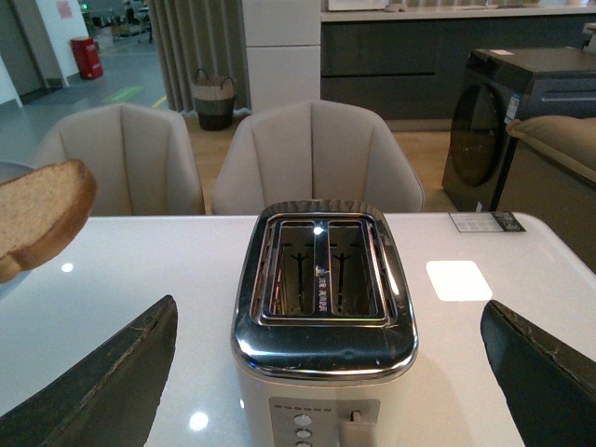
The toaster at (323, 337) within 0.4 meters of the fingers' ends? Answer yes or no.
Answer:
yes
